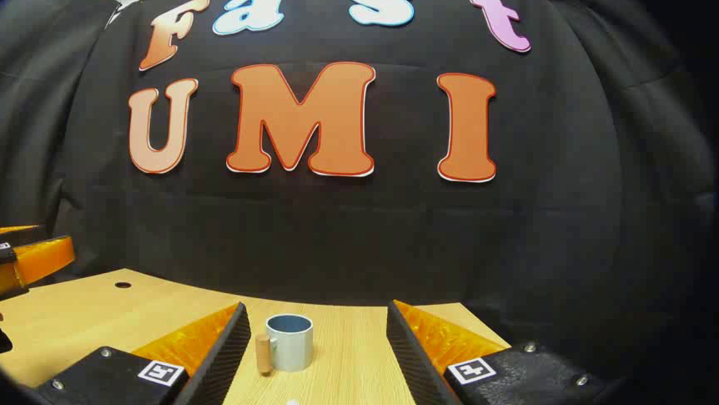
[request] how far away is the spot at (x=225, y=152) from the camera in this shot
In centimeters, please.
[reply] That's 61.7cm.
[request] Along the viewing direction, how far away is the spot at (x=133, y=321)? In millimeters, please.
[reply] The camera is 376mm from the spot at (x=133, y=321).
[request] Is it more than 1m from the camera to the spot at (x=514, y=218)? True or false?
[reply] false
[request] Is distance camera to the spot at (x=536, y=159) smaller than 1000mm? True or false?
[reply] true
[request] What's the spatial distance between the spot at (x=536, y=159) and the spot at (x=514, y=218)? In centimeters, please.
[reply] About 18.3cm.
